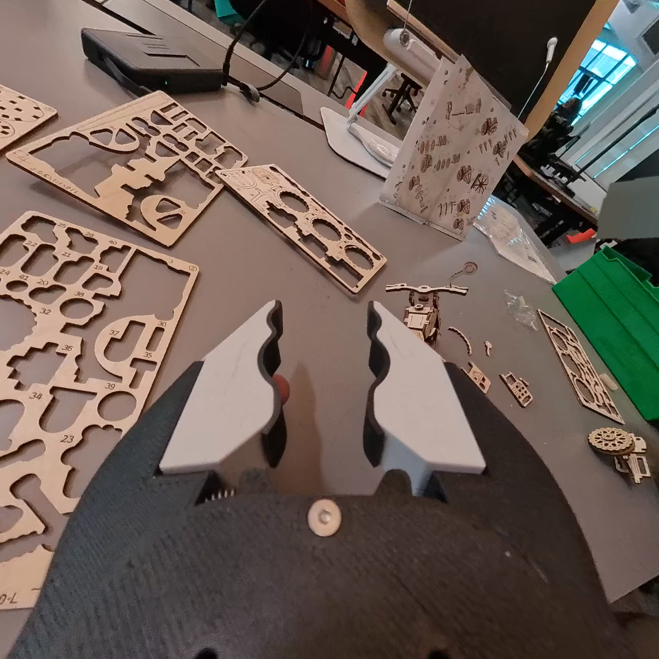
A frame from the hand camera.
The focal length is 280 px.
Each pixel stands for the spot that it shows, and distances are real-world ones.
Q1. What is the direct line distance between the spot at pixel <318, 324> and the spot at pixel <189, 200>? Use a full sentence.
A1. The estimated distance from the spot at pixel <189, 200> to the spot at pixel <318, 324> is 143 millimeters.

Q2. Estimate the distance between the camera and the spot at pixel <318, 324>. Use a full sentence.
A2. The estimated depth of the spot at pixel <318, 324> from the camera is 216 millimeters.

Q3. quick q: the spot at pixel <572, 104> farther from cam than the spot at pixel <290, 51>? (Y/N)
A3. Y

